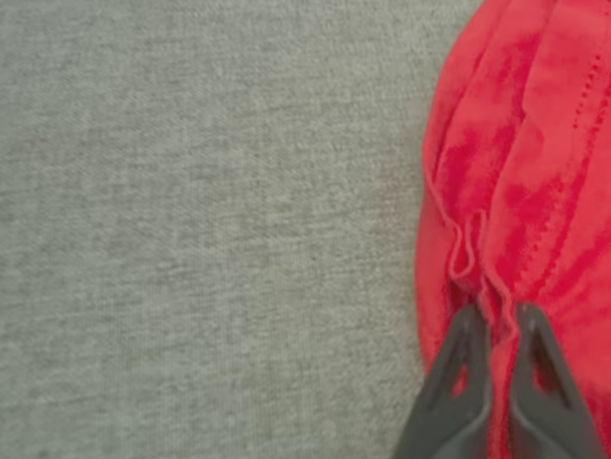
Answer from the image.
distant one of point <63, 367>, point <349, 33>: Point <349, 33>
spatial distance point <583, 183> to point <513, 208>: 1.7 cm
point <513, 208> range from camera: 10.5 cm
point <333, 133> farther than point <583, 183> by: 2.3 cm
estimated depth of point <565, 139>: 11.4 cm
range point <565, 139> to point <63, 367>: 9.9 cm
